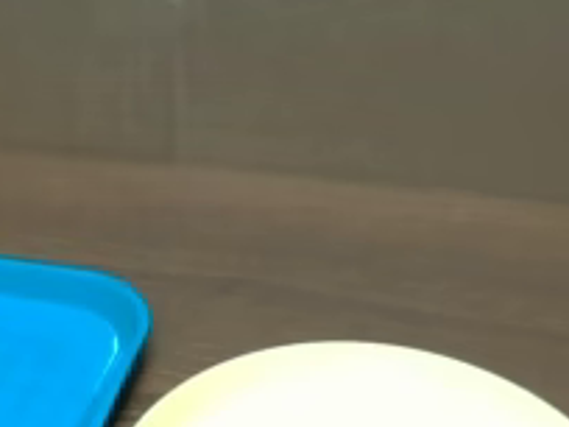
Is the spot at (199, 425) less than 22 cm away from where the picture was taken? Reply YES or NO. NO.
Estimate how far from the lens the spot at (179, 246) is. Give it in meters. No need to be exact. 0.54
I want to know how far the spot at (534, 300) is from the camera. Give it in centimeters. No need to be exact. 51
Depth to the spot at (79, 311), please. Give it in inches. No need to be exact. 18
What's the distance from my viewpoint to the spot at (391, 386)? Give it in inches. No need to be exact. 15
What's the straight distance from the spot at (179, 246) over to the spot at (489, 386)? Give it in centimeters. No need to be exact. 22
